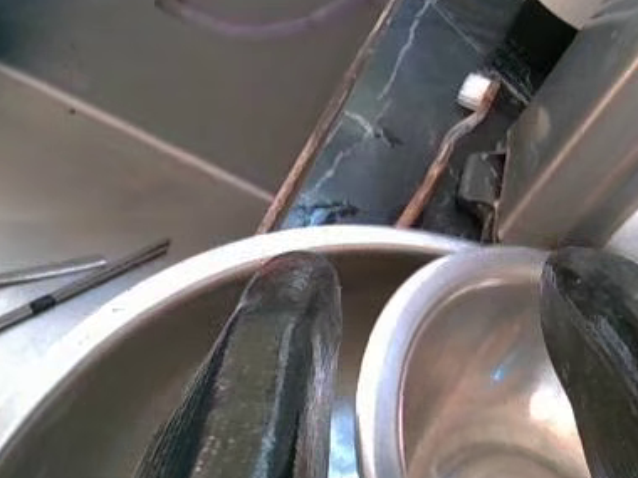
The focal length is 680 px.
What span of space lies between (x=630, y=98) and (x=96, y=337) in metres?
0.157

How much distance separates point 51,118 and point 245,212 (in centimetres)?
16.6

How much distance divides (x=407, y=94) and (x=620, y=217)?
11.9 centimetres

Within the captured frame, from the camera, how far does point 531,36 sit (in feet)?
1.148

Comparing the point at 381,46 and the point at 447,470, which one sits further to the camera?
the point at 381,46

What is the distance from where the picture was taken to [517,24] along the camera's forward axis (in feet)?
1.176

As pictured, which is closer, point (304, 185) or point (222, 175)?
point (304, 185)

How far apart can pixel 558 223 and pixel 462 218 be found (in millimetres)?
38

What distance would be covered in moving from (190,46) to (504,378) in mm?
386

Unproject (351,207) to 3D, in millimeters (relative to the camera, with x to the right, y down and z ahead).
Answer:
(11, -11, 226)

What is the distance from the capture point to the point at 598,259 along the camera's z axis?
0.087 metres

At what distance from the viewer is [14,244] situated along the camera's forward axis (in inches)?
17.88

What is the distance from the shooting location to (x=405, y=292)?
0.472 feet

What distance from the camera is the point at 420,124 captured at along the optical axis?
0.273 metres

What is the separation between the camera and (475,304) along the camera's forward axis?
0.496 ft

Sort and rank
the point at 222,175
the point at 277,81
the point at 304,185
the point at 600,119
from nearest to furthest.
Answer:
the point at 600,119, the point at 304,185, the point at 277,81, the point at 222,175

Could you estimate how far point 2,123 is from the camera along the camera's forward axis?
51.1 centimetres

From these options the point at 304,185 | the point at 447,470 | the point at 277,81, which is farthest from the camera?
the point at 277,81

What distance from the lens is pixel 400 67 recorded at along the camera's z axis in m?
0.300

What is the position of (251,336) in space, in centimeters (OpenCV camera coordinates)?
(-0.7, 1.1, 7.4)

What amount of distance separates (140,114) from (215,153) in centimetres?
6.6

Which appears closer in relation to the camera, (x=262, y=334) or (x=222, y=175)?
(x=262, y=334)

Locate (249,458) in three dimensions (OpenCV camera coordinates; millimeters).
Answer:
(-6, 19, 59)
